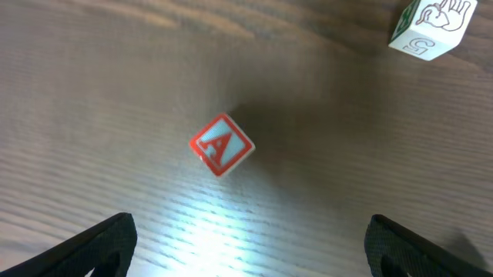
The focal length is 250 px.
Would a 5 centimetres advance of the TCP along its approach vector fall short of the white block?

Yes.

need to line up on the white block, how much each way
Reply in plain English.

11.1 centimetres to the right and 7.0 centimetres up.

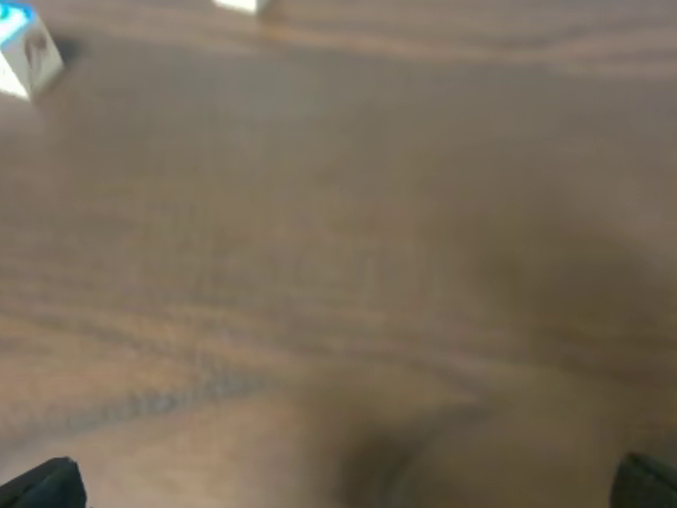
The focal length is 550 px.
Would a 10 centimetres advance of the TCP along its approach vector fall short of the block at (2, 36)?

Yes.

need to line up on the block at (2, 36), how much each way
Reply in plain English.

16.0 centimetres to the left and 7.9 centimetres up.

